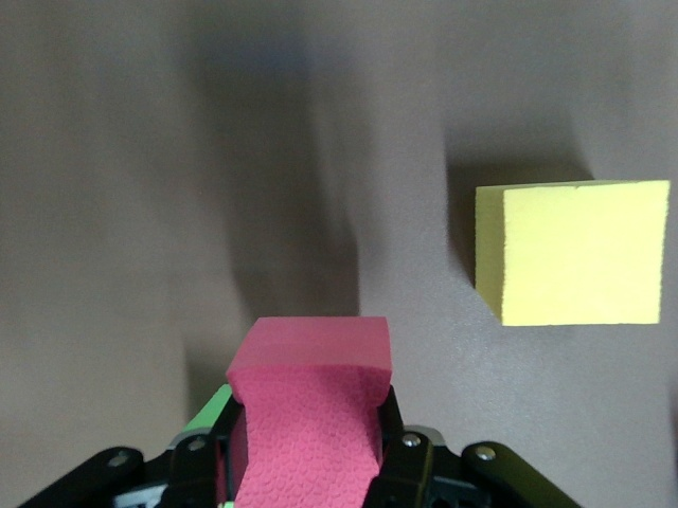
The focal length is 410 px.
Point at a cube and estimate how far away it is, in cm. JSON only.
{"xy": [570, 251], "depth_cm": 17.0}
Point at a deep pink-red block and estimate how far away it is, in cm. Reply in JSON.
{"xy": [309, 378], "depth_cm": 14.0}
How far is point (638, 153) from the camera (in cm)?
21.6
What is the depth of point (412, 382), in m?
0.249
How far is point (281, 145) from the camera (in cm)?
23.3
